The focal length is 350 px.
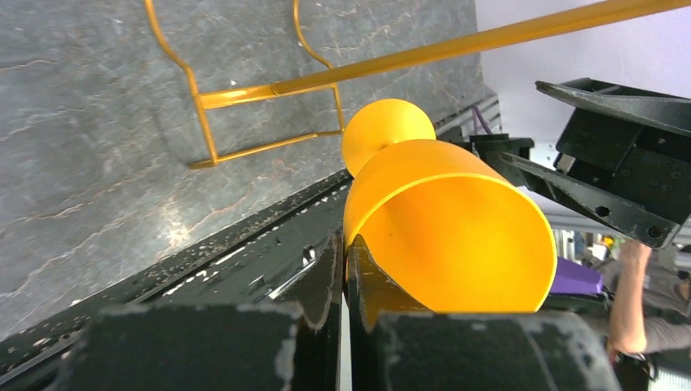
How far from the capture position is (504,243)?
0.525 feet

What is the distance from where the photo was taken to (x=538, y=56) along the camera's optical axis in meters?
0.688

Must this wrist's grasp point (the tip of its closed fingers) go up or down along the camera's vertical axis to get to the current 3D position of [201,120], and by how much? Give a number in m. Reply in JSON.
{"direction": "up", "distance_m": 0.075}

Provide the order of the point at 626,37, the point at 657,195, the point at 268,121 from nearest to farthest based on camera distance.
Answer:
the point at 657,195
the point at 268,121
the point at 626,37

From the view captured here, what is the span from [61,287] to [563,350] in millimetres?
311

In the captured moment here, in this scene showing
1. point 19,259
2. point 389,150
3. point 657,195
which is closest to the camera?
point 389,150

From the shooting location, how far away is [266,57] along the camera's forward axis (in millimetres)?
350

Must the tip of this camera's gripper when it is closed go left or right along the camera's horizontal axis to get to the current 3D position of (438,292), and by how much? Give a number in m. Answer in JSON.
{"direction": "right", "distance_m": 0.044}

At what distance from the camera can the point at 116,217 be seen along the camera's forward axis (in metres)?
0.265

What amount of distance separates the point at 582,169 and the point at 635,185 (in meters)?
0.039

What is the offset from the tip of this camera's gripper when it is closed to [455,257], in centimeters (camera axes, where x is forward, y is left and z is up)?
(2.9, -5.4, -1.2)

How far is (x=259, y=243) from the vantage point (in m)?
0.359

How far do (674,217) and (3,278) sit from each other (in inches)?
17.63

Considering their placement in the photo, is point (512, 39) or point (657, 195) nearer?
point (512, 39)

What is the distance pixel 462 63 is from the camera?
25.75 inches

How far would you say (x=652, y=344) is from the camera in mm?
1120

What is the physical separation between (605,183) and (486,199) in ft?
0.566

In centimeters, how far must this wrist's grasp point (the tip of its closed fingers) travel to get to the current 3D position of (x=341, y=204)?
29.3

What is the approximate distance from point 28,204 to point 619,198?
0.406m

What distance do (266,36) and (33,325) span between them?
11.83 inches

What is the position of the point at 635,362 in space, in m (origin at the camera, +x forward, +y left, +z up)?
(2.810, -2.287, -1.333)

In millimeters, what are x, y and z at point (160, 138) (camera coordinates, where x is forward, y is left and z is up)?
(284, 155, 47)

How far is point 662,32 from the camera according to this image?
0.567 m

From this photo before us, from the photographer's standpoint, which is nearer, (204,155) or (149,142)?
(149,142)

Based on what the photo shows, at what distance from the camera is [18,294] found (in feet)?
0.749

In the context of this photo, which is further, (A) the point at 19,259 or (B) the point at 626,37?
(B) the point at 626,37

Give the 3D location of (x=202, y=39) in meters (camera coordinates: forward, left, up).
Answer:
(0.303, 0.129, 0.137)
